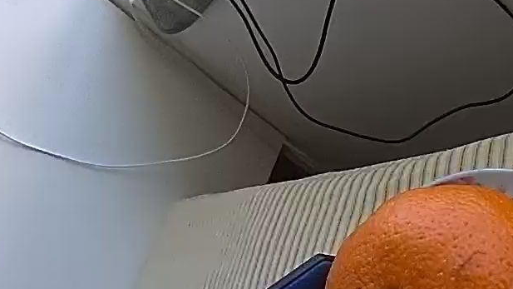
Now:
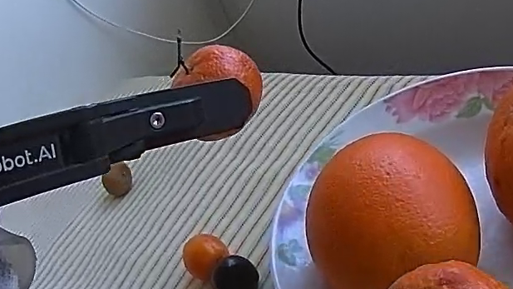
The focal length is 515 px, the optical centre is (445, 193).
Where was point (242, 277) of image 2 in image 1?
out of view
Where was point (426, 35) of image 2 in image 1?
[419, 63]
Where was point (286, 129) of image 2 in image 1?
[302, 258]
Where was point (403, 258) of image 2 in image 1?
out of view
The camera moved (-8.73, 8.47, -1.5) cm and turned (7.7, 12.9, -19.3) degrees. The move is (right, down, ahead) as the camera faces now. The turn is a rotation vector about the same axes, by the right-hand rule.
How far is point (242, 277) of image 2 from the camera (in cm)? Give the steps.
Match in image 1: out of view, so can't triangulate
Depth ~ 22.7 cm
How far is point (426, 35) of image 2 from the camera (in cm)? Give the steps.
Match in image 1: (419, 63)
Lens distortion: too large to triangulate
Depth ~ 53.9 cm
